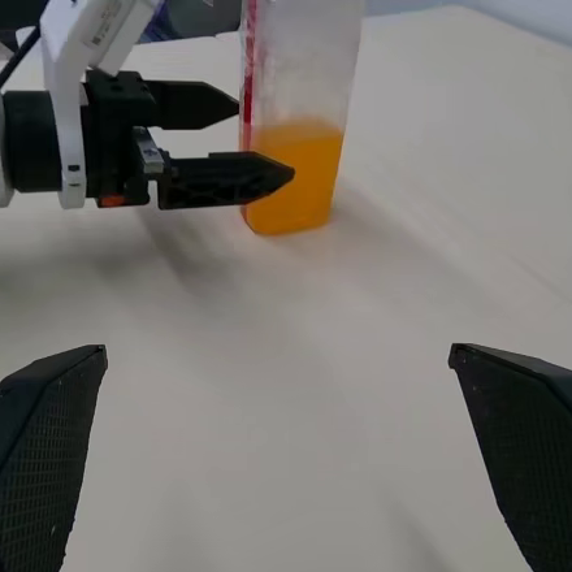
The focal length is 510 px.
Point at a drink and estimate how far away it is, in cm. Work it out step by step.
Location: (307, 146)
Opposite edges: (285, 233), (299, 122)
Apparent size = √((299 − 285)² + (233 − 122)²) = 112 px
Actual size ≈ 7.0 cm
Depth = focal length × actual size / apparent size = 510 × 7.0 / 112 = 31.9 cm
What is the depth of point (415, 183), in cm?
37.8
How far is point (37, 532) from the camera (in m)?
0.069
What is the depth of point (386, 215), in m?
0.348
